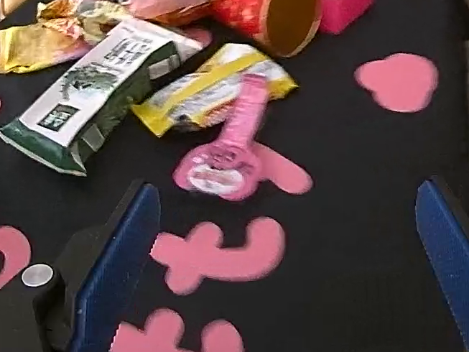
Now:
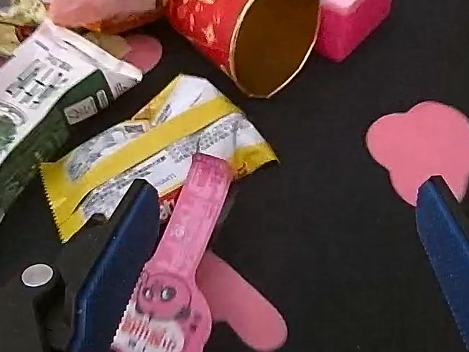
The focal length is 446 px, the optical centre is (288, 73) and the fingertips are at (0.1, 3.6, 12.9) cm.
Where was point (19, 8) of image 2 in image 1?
[102, 11]
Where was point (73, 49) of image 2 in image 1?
[151, 31]
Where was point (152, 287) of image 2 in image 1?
[218, 153]
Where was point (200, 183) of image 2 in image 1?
[248, 93]
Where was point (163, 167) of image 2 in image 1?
[223, 88]
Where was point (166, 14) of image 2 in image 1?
[213, 9]
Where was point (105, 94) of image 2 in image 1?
[176, 58]
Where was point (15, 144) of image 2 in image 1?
[116, 86]
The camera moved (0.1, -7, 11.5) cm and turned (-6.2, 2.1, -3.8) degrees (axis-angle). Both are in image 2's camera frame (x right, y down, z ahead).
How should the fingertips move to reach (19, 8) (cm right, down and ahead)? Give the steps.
Match in image 1: (102, 11)
Lens distortion: too large to triangulate
Depth ≈ 26.8 cm
Right of the camera ≈ -18.8 cm
Down from the camera ≈ -4.5 cm
Offset = (right, down, depth) - fingertips = (-18.8, -4.5, 26.8) - (0.1, 3.6, 12.9) = (-18.9, -8.1, 13.9) cm
Between the fingers? no
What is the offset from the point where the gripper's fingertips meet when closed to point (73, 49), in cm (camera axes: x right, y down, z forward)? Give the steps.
Match in image 1: (151, 31)
Lens distortion: large, but it mostly cancels out here
With the camera's turn undone = (151, 31) rotated by (6.2, -2.1, 3.8) degrees = (135, -29)
Disparity in y = -29 - 49 = -78 px
Pixels from centre = -29 - 73 = -102 px
Depth = (focal length · move down - pixels from centre · move ahead) / disparity = (446 · (-7) - (-102) · 11.5) / (-78) = (-3122 - (-1173)) / (-78) = -1949 / (-78) = 25.0 cm
Right of the camera ≈ -13.2 cm
Down from the camera ≈ -1.5 cm
Offset = (right, down, depth) - fingertips = (-13.2, -1.5, 25.0) - (0.1, 3.6, 12.9) = (-13.3, -5.1, 12.1) cm
Between the fingers? no
